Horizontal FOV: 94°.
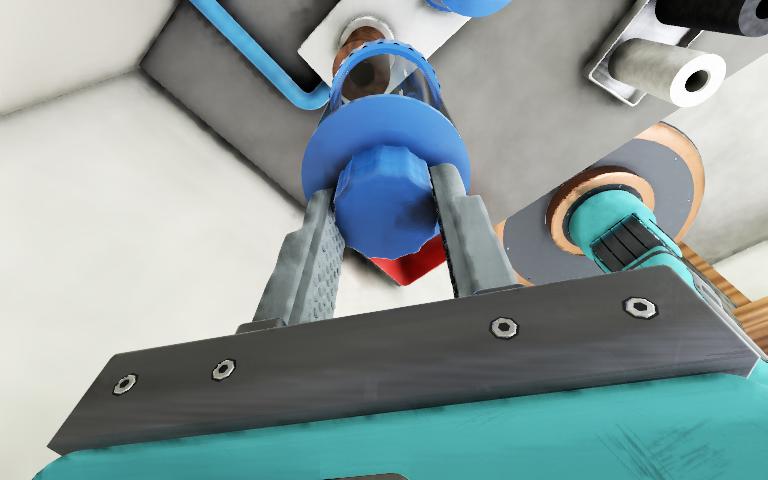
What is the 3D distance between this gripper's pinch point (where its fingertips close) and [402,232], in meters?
0.020

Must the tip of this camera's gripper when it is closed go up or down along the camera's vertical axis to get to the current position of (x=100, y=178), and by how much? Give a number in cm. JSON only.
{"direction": "up", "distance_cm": 4.2}

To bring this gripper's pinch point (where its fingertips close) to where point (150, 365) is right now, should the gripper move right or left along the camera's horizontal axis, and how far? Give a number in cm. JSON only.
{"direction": "left", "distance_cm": 4.7}

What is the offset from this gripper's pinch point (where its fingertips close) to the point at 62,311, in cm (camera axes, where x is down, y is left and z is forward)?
(7.1, 24.1, 11.5)

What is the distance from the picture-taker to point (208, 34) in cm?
44.7

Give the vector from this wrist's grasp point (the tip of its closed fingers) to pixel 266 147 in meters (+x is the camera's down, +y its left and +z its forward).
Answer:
(-0.120, 0.177, 0.382)

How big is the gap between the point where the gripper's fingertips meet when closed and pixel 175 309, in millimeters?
282

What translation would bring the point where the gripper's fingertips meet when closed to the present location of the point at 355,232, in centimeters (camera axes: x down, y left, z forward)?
(1.5, 1.2, -1.1)

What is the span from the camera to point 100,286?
29.6cm

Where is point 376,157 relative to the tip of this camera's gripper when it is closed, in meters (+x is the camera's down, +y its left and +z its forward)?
(-0.013, 0.004, -0.018)

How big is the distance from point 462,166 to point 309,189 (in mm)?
69

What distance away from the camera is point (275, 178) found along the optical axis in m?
0.563

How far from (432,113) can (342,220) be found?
0.056 meters

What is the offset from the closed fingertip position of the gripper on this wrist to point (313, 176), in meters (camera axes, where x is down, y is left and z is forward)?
(-0.010, 0.032, 0.006)

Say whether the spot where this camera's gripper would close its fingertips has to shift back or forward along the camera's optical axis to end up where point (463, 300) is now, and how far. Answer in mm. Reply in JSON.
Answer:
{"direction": "back", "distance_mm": 86}

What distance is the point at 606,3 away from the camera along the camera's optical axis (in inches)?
16.86

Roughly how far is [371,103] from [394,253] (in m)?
0.060

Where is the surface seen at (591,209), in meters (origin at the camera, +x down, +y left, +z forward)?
(-0.076, -0.517, 0.889)

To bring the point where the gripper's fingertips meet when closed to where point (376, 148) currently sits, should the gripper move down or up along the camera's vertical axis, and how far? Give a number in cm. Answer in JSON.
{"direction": "up", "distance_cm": 1.8}

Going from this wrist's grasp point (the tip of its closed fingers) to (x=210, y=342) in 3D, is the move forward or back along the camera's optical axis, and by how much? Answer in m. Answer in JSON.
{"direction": "back", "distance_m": 0.080}
